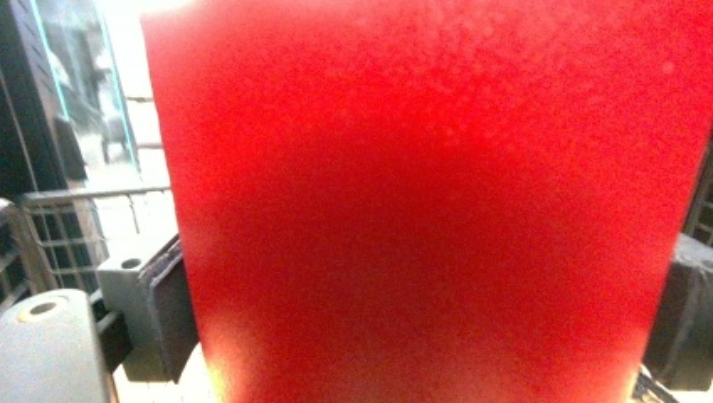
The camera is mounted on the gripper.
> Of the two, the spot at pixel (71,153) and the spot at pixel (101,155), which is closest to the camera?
the spot at pixel (71,153)
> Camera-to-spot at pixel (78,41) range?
4.0 ft
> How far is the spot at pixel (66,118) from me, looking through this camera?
3.4 ft
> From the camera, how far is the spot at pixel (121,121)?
4.8 ft
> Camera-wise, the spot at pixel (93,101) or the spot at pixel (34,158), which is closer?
the spot at pixel (34,158)
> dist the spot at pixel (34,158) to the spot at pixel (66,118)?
0.5 ft
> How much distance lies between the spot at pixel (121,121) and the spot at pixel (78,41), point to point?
1.1 ft
